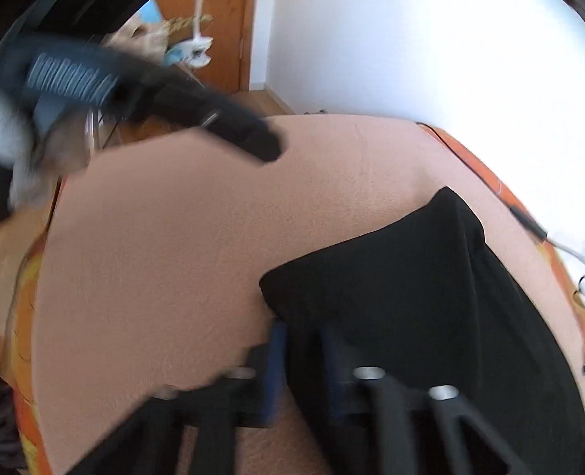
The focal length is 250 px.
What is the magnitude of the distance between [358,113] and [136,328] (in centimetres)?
74.6

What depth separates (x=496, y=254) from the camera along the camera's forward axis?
16.8 centimetres

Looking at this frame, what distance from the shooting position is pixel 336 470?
0.068 metres

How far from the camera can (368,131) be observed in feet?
0.873

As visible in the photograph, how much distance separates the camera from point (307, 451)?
74mm

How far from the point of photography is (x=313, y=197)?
0.167 metres

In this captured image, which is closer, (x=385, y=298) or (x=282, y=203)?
(x=385, y=298)

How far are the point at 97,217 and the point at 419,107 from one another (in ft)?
1.932

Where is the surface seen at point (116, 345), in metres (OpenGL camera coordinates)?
(-0.082, -0.048, -0.086)

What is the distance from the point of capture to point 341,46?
2.087ft

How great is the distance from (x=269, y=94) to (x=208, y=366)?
1509mm

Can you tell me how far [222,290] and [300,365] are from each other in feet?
0.166

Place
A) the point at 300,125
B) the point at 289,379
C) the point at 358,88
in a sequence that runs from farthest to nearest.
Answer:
the point at 358,88, the point at 300,125, the point at 289,379

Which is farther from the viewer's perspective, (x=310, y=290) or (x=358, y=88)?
(x=358, y=88)

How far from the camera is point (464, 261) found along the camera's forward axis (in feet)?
0.463

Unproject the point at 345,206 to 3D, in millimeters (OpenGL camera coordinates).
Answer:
(35, 21, -167)

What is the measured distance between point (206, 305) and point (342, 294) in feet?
0.217

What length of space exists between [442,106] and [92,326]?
0.594 m

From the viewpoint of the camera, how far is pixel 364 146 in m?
0.235

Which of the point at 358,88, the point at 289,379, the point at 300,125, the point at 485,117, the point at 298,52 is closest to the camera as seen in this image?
the point at 289,379

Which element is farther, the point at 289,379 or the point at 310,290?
the point at 310,290

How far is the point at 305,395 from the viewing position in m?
0.089

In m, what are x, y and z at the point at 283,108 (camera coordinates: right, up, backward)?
(-0.049, 0.657, -1.156)
